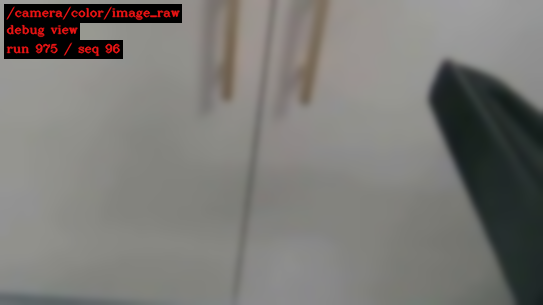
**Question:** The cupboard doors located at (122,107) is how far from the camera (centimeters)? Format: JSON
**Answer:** {"result_cm": 64.3}

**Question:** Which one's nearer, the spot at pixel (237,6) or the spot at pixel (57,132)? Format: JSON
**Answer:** {"result": "spot at pixel (237,6)"}

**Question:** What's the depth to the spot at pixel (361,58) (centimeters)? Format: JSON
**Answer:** {"result_cm": 61.2}

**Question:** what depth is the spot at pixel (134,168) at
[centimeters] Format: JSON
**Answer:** {"result_cm": 71.2}

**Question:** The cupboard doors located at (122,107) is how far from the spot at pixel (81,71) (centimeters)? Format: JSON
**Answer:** {"result_cm": 6.3}

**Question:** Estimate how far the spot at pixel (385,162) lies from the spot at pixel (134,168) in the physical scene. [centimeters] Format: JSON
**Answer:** {"result_cm": 28.4}

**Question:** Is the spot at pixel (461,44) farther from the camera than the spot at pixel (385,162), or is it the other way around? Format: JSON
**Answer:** {"result": "spot at pixel (385,162)"}

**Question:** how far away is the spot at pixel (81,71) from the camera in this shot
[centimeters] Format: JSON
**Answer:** {"result_cm": 60.3}

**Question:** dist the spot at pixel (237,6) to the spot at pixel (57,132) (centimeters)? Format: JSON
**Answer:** {"result_cm": 26.6}

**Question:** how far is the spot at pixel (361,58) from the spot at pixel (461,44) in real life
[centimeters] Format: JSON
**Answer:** {"result_cm": 9.1}

